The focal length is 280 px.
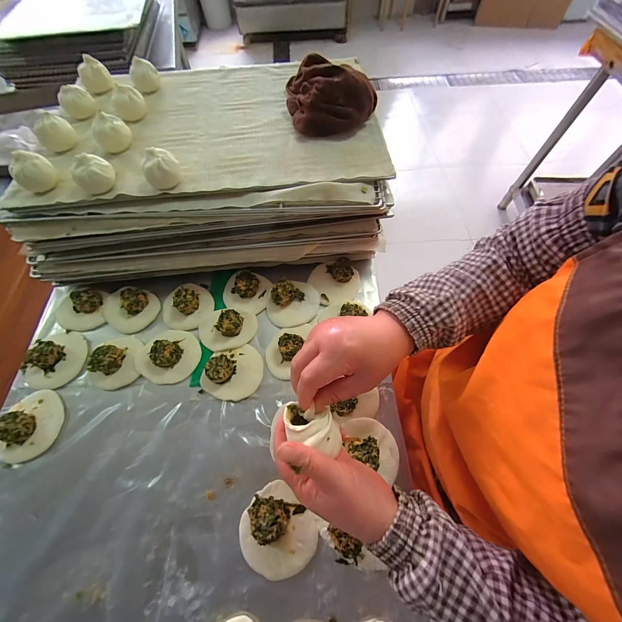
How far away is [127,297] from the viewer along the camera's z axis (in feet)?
1.561

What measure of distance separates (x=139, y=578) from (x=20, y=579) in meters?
0.147

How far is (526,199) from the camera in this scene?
1606mm

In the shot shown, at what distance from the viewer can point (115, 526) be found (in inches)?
13.92

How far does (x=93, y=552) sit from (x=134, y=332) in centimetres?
29.8

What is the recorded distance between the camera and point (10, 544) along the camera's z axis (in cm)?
35.0

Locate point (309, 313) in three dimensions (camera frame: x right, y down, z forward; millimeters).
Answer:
(-2, 5, 476)

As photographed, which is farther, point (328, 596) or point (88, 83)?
point (88, 83)

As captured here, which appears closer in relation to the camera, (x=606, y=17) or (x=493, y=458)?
(x=493, y=458)

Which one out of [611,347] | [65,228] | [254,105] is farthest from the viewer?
[254,105]

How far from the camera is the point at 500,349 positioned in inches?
9.33

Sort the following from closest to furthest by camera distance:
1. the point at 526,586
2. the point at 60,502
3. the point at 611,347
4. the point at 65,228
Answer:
the point at 611,347, the point at 526,586, the point at 60,502, the point at 65,228

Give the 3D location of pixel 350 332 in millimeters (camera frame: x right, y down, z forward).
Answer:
(35, 20, 249)

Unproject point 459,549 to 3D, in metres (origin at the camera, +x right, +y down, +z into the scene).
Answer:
(0.111, 0.178, 0.206)

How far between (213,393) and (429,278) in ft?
1.127

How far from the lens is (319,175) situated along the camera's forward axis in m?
0.421

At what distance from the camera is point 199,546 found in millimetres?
343

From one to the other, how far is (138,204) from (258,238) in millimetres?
182

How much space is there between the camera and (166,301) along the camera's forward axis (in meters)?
0.491

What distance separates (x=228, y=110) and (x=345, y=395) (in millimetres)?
557

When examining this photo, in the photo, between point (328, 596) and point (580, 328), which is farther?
point (328, 596)

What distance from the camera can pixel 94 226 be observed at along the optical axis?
1.402 ft

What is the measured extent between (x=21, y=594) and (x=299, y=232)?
1.921 feet
